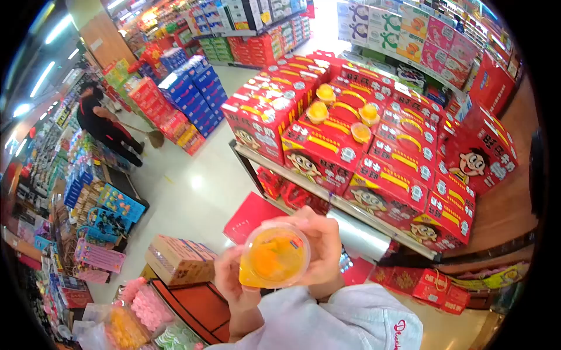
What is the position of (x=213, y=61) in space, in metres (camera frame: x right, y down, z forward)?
(-1.079, -2.161, 2.859)

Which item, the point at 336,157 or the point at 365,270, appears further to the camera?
the point at 365,270

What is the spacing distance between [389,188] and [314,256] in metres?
0.419

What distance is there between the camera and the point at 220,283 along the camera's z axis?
7.15 inches

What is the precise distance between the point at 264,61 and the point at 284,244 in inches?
109.77

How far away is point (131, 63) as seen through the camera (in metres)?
1.719

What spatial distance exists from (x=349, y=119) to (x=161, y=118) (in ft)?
6.170

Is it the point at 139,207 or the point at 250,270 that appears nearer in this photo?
the point at 250,270

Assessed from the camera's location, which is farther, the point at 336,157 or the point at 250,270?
the point at 336,157

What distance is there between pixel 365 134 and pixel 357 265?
1139 millimetres

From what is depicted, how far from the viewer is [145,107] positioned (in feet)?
4.720

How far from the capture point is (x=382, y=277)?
37.76 inches

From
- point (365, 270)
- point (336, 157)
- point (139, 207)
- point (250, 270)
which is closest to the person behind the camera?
point (250, 270)

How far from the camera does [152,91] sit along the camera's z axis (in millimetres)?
1424

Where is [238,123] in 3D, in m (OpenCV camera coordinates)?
(-0.129, -0.204, 0.705)

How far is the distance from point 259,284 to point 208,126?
210.3 centimetres

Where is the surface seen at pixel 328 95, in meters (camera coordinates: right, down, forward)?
(0.223, -0.294, 0.609)

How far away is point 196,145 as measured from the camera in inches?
78.43

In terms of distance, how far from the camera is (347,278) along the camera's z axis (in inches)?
46.43

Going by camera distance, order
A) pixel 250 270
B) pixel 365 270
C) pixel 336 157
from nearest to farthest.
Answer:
pixel 250 270 < pixel 336 157 < pixel 365 270

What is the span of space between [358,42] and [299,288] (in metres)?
2.034

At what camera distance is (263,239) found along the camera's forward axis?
17.2cm

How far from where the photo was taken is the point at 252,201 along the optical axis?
60.13 inches
